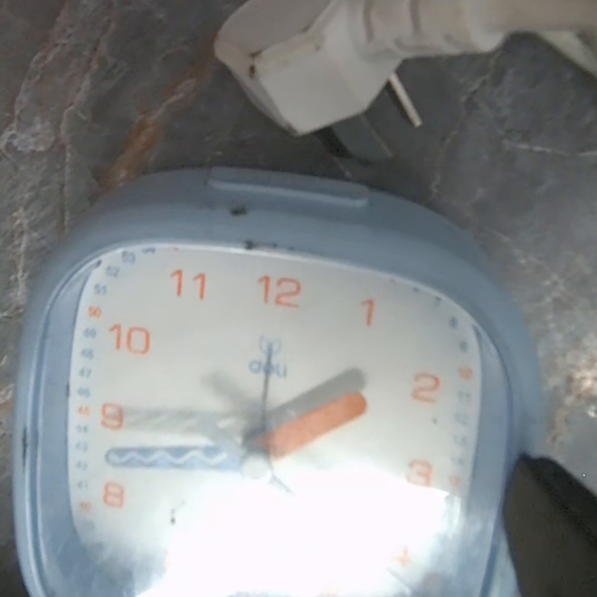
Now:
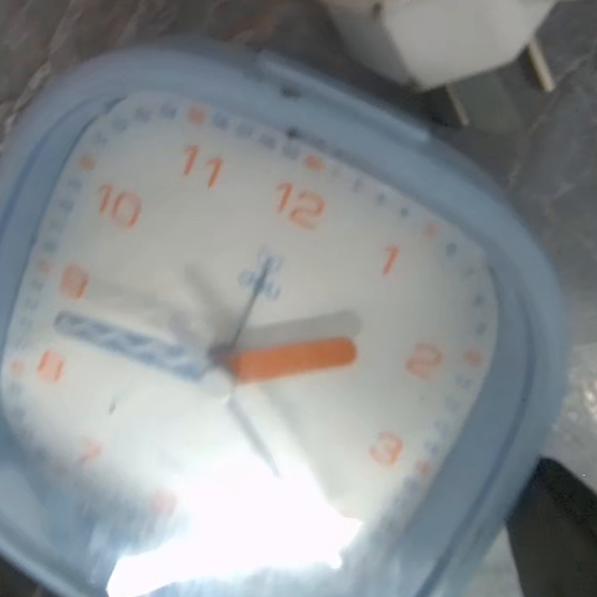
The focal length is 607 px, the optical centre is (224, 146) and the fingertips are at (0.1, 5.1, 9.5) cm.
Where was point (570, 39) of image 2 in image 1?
[470, 63]
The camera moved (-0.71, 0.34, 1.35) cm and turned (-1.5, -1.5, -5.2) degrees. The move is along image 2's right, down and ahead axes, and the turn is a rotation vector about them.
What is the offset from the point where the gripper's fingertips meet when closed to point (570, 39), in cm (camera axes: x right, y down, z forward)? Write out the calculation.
Match in image 1: (470, 63)
Lens distortion: small
With the camera's turn undone = (470, 63) rotated by (1.5, 1.5, 5.2) degrees = (497, 69)
Shift in x = 497 − 570 = -73 px
Pixels from centre = 497 − 224 = 273 px
Depth = (focal length × move right − pixels from centre × move ahead) ÷ shift = (607 × (-0.71) − 273 × 1.35) ÷ (-73) = (-430.97 − 368.55) ÷ (-73) = -799.52 ÷ (-73) = 11.0 cm
Right of the camera = (x − centre x) × depth ÷ focal length = (570 − 224) × 11.0 ÷ 607 = 6.3 cm
Down from the camera = (y − centre y) × depth ÷ focal length = (39 − 146) × 11.0 ÷ 607 = -1.9 cm
From the fingertips = (right, down, depth) − fingertips = (6.3, -1.9, 11.0) − (0.1, 5.1, 9.5) = (6.2, -7.0, 1.5) cm
Would closing now pinch that exact spot? no
